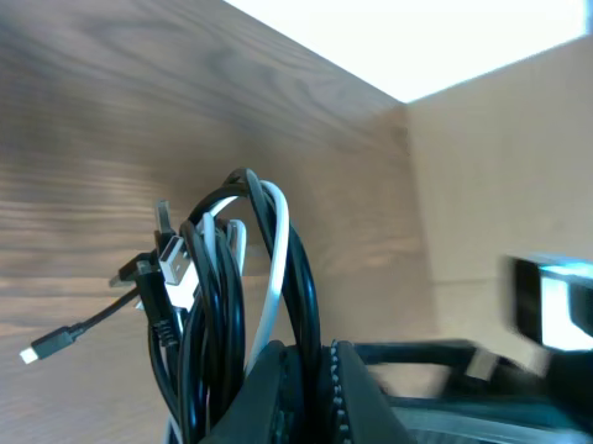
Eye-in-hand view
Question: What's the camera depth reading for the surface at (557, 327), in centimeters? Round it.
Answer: 18cm

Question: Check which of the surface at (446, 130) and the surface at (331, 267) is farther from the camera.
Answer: the surface at (446, 130)

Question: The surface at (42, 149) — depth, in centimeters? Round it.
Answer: 31cm

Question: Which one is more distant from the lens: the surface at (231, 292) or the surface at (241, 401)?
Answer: the surface at (231, 292)

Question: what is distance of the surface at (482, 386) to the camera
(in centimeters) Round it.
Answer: 21cm

